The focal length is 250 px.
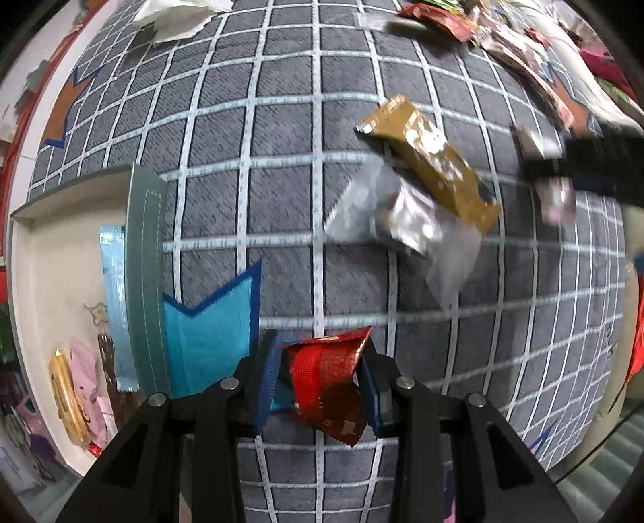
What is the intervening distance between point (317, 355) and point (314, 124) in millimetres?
123

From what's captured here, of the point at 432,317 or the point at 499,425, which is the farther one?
the point at 432,317

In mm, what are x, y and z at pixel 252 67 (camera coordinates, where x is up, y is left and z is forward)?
(143, 45, 122)

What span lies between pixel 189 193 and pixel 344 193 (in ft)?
0.29

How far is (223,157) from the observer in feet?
0.41

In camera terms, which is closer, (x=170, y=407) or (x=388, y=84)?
(x=170, y=407)

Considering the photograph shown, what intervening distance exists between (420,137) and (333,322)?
0.12 m

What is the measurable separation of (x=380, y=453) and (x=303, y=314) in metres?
0.12

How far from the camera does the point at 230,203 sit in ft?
0.41

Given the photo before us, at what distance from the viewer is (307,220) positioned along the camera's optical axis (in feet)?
0.42

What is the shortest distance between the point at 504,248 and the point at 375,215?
95mm

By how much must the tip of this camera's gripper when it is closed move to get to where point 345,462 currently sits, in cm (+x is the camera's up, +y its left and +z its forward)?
(-9.6, -2.0, 0.4)

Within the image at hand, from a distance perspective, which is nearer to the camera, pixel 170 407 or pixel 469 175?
pixel 170 407

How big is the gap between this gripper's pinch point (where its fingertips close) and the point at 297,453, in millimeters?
86

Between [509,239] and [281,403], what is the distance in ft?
0.60

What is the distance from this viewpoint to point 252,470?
13.4cm

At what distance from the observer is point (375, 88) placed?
0.408 ft

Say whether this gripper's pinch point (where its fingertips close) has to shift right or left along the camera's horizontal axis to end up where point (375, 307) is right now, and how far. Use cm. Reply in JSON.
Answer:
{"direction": "right", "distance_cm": 3.2}

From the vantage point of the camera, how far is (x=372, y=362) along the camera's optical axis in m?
0.09

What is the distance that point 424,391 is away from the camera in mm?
64

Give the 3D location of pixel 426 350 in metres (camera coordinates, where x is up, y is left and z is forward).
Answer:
(-0.045, -0.065, 0.132)

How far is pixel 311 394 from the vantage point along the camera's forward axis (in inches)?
3.58

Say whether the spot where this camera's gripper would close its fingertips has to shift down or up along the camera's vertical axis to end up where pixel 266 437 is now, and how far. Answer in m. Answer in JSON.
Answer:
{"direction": "down", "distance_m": 0.071}

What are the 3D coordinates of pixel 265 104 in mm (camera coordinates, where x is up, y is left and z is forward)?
(105, 32, 124)

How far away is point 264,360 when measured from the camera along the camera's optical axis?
0.282 feet
